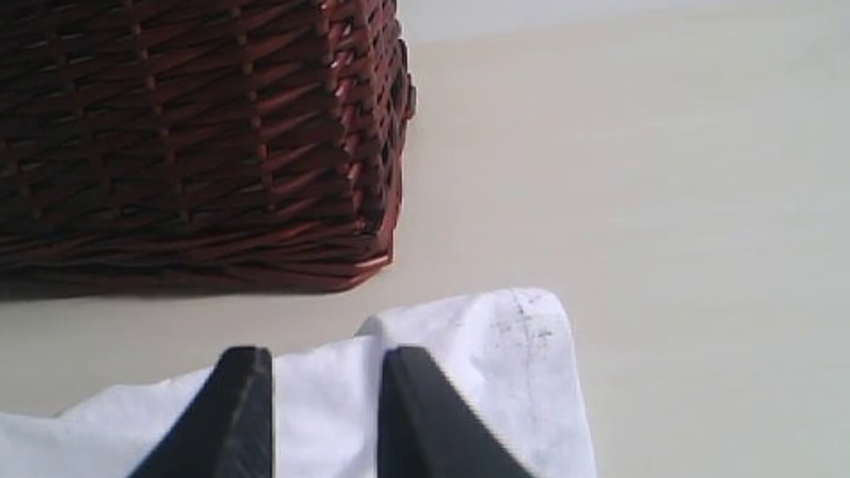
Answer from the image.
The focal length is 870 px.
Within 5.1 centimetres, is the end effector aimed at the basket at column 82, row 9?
no

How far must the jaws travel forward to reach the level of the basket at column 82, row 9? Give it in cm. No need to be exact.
27 centimetres

